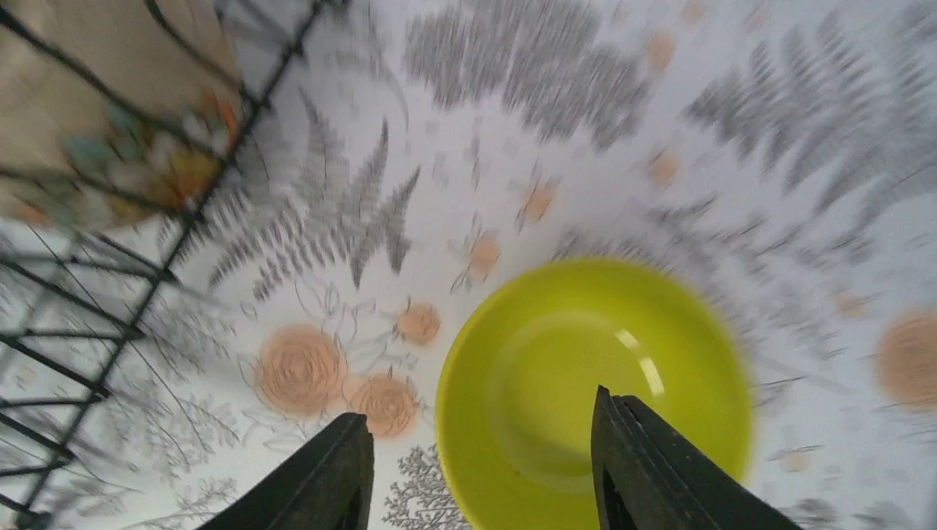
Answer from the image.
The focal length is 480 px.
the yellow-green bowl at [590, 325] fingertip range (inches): 4.9
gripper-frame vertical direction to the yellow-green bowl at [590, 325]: down
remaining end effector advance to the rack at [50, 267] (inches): 4.6
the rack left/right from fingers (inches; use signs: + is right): -7.7
